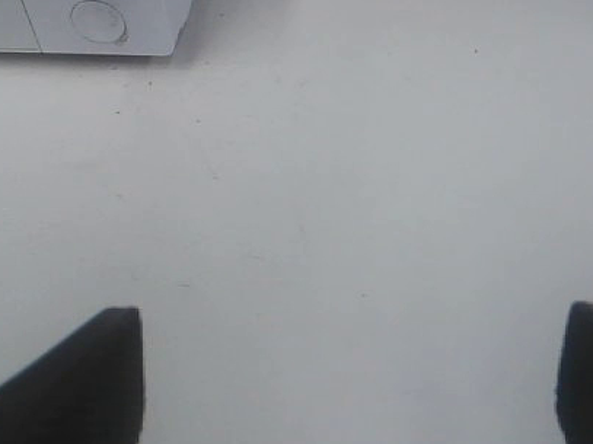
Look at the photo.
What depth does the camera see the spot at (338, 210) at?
44.6 cm
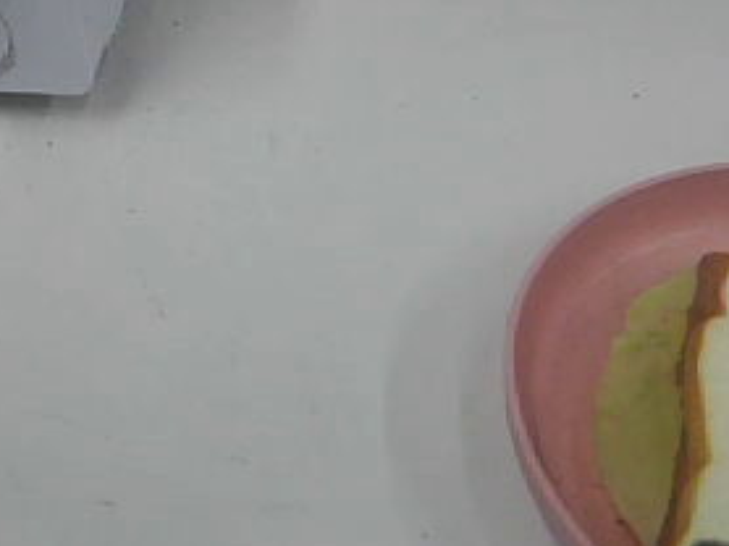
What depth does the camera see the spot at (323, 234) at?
49.5 cm
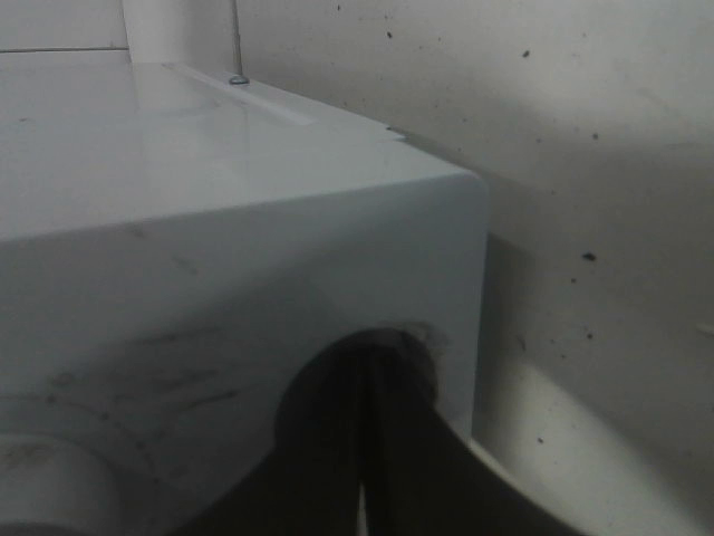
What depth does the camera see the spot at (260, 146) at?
12.4 cm
